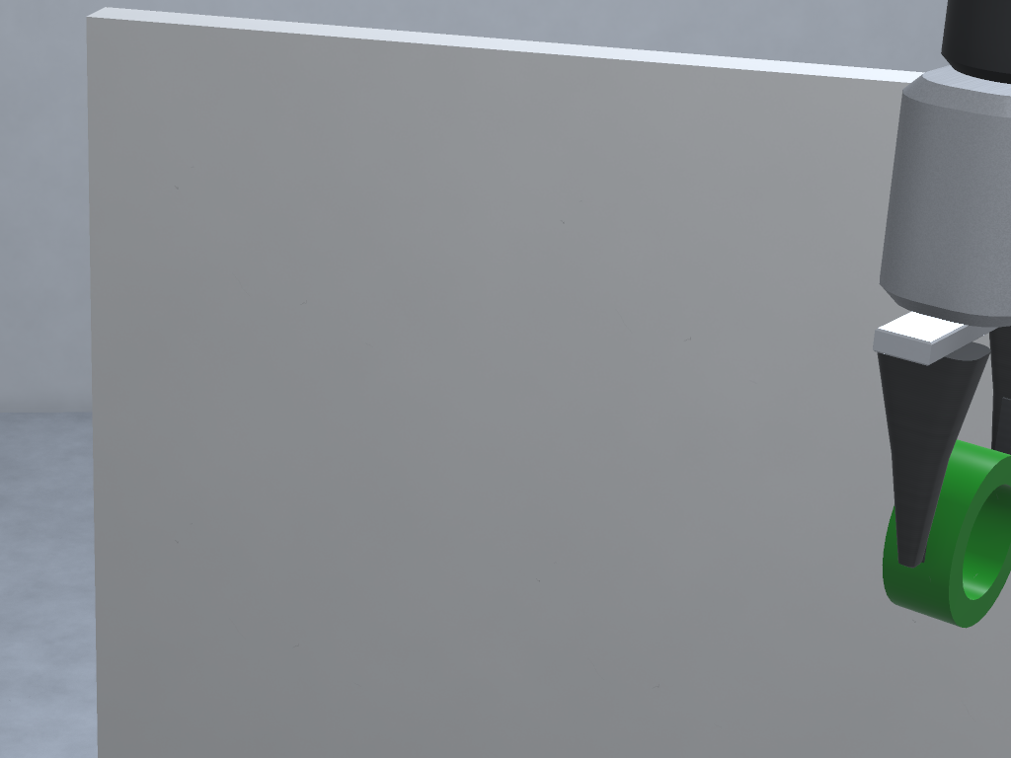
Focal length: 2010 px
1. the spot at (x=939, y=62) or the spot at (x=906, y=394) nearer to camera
The spot at (x=906, y=394)
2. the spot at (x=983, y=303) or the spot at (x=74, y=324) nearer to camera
The spot at (x=983, y=303)
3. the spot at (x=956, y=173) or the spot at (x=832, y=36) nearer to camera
The spot at (x=956, y=173)
